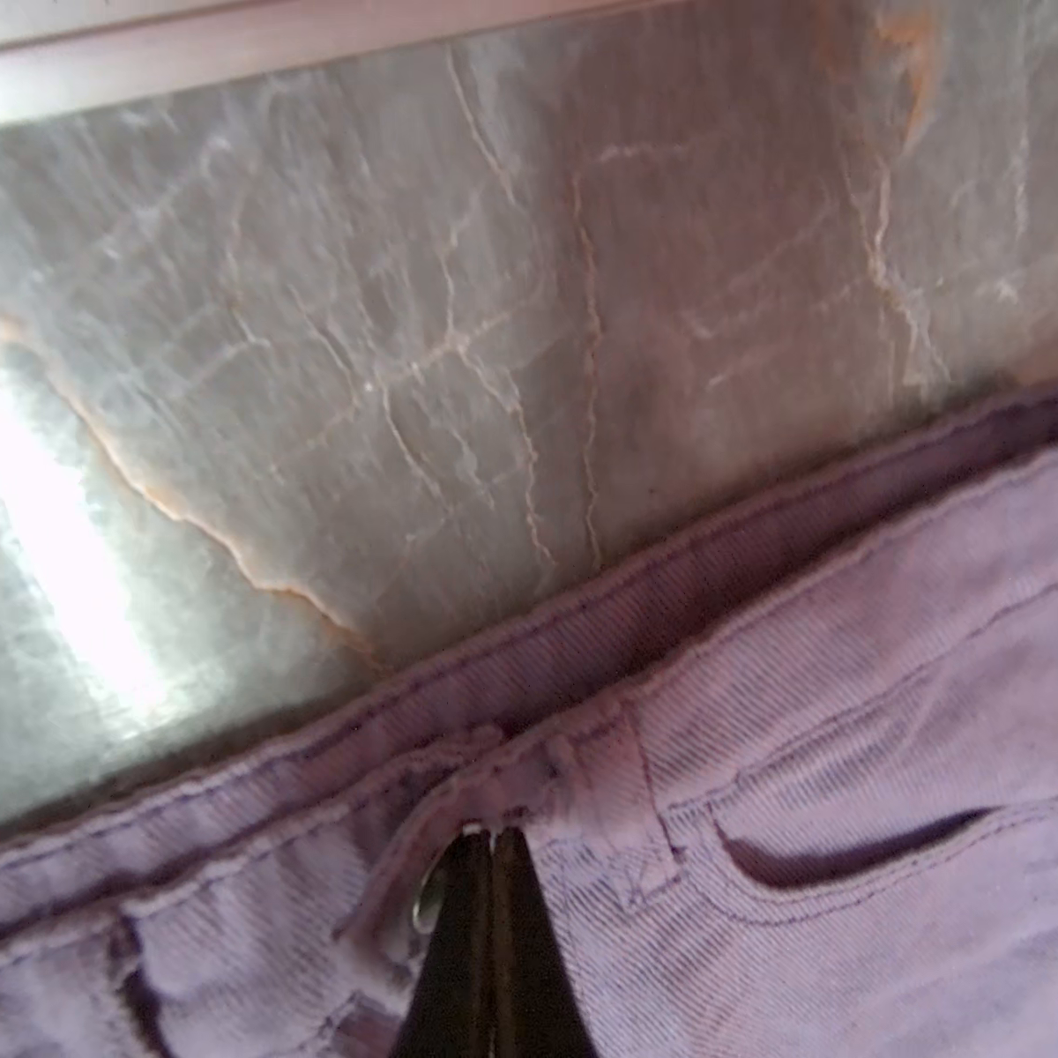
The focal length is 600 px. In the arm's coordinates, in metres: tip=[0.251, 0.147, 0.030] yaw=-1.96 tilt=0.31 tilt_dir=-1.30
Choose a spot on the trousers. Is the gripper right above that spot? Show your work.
Trousers: pixel (818, 743)
Going straight down, the gripper lands at: (457, 772)
Offset right in the image ≈ 0.068 m
Offset up in the image ≈ 0.004 m
Image right, in the arm's axes = (cos(yaw), sin(yaw)) = (cos(-1.96), sin(-1.96)) = (-0.379, -0.925)
Image up, in the arm's axes = (-sin(yaw), cos(yaw)) = (0.925, -0.379)
Move = offset right × image right + offset up × image up = 0.068 × (-0.379, -0.925) + 0.004 × (0.925, -0.379) = (-0.022, -0.064) m
Target = tip + move = (0.251, 0.147) + (-0.022, -0.064) = (0.229, 0.083) m
Distance to move = √((-0.022)² + (-0.064)²) = 0.068 m
Lined up (within 0.02 m)? 0.068 ≥ 0.02, so no
